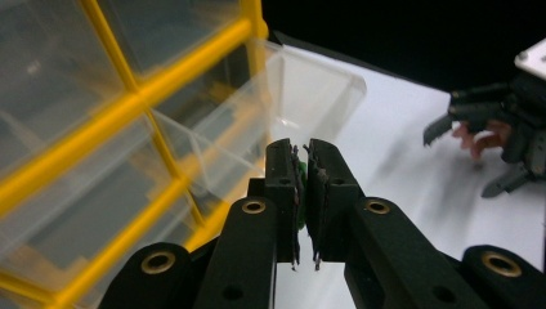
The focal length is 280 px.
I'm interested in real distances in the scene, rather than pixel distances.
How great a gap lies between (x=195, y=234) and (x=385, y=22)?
1.377 meters

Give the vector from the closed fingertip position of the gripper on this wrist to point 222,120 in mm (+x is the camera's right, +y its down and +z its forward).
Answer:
(-47, -33, 93)

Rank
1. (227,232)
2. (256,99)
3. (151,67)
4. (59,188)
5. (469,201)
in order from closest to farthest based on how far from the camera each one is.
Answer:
(227,232)
(59,188)
(151,67)
(256,99)
(469,201)

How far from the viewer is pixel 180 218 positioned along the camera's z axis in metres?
0.259

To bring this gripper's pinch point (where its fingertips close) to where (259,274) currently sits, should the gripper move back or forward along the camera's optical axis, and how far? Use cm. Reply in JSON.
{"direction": "back", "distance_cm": 6.1}

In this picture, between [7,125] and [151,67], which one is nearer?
[7,125]

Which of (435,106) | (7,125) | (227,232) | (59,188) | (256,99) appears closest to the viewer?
(227,232)

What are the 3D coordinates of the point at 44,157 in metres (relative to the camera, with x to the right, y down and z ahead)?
(-0.123, 0.002, 0.149)

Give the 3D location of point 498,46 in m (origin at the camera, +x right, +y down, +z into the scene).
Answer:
(0.915, -0.437, 1.123)

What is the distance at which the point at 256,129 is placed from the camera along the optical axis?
0.865ft

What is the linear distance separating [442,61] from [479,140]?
3.695ft

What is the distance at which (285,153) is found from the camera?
9.9cm

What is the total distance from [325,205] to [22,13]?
0.496 ft

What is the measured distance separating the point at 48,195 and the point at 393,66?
5.118ft

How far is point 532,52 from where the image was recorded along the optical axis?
26.2cm

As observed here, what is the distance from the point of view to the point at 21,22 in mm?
122

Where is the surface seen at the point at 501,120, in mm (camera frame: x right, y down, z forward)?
(249, -38, 302)

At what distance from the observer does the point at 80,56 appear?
5.78 inches

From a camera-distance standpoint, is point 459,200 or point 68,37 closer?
point 68,37

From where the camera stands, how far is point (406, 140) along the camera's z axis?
0.432 m

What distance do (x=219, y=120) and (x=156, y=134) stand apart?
0.160 ft

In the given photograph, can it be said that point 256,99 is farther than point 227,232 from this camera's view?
Yes

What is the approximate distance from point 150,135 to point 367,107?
0.390 meters

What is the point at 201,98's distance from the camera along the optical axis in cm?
28.6

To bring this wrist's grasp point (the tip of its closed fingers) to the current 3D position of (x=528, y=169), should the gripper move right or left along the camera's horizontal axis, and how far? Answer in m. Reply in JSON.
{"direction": "right", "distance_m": 0.228}

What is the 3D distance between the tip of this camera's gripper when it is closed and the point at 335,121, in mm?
91

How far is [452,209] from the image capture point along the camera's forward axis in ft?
1.168
